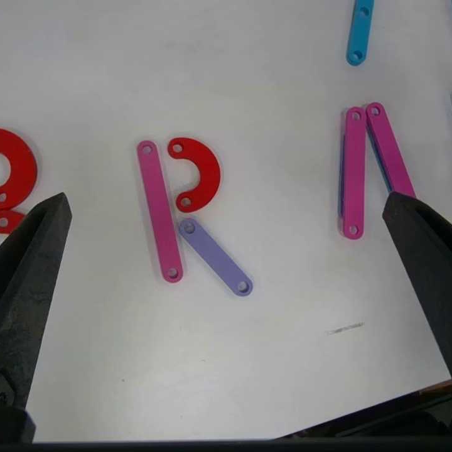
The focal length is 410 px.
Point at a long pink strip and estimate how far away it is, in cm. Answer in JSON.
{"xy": [353, 168], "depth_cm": 38.7}
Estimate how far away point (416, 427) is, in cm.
38.1
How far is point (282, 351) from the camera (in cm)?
36.4
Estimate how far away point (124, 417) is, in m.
0.337
